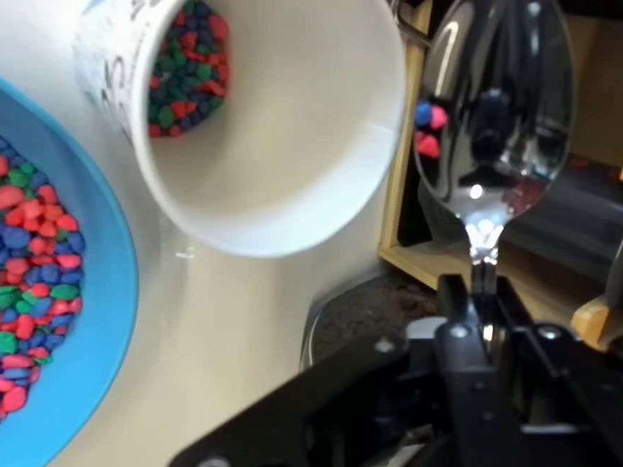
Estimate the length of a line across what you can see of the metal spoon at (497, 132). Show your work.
True size ~ 4.4 cm
Opposite edges: (414, 132), (571, 132)
Apparent size = 571 - 414 = 157 px
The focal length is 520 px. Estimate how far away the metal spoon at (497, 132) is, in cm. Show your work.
Depth = focal length * true size / apparent size = 520 * 4.4 / 157 = 14.6 cm
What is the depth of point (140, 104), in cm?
12.2
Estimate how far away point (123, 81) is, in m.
0.14
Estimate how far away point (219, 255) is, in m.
0.29
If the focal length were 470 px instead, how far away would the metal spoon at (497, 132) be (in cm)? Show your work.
Depth = focal length * true size / apparent size = 470 * 4.4 / 157 = 13.2 cm
